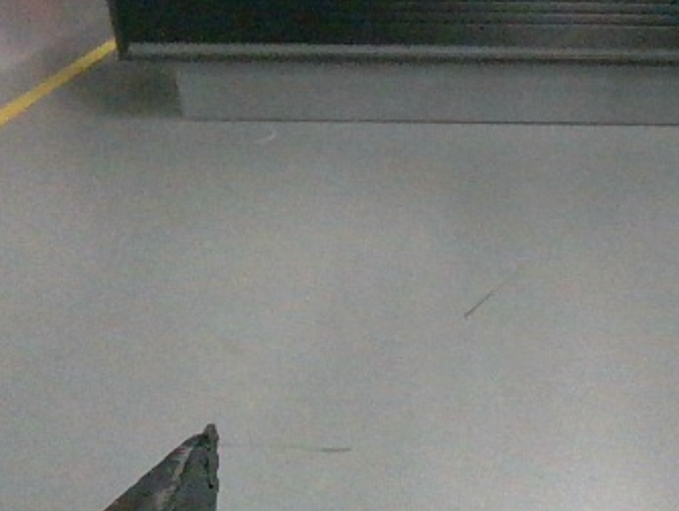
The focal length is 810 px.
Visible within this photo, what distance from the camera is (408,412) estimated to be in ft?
3.217

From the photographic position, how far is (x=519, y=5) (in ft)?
5.273

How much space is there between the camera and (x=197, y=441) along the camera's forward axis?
0.120m

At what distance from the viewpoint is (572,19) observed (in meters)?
1.586

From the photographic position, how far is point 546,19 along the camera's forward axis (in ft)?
5.249
